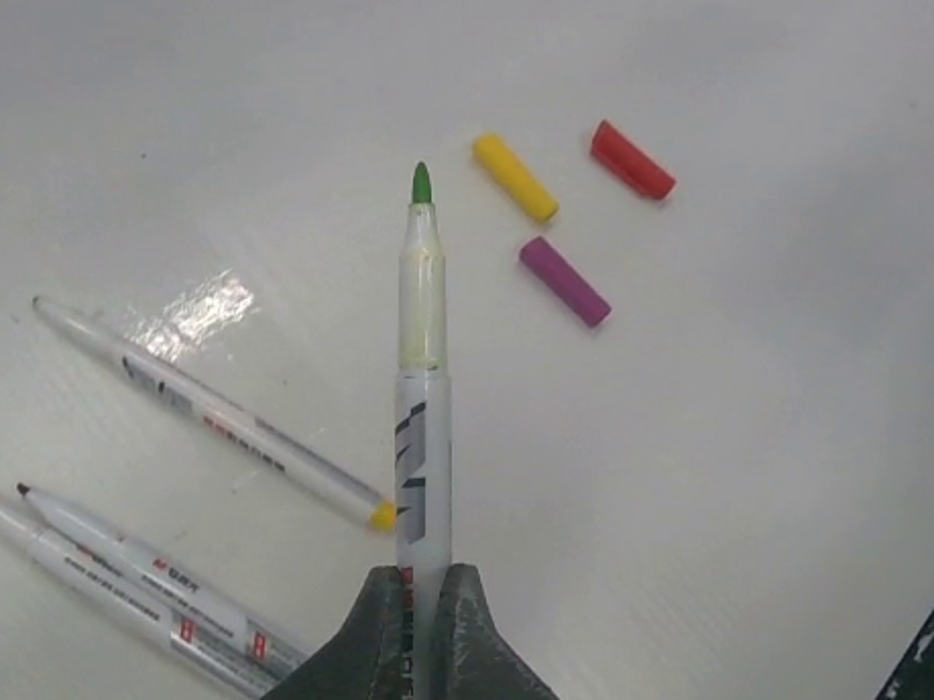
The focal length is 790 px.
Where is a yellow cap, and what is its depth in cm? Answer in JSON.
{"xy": [491, 149], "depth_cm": 31.4}
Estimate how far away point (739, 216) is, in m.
0.364
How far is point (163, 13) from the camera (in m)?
0.289
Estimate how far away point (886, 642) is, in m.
0.320
